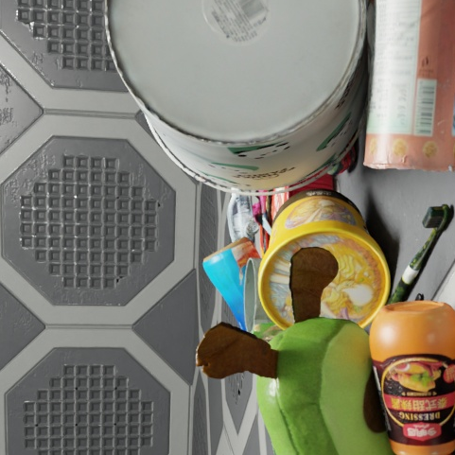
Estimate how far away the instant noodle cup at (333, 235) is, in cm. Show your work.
Opposite edges: (325, 190), (325, 316)
True size ≈ 11.9 cm
Size in pixels = 316 − 190 = 126 px
Focal length ≈ 870 px
Distance = focal length × true size / size in pixels = 870 × 11.9 / 126 = 82.2 cm
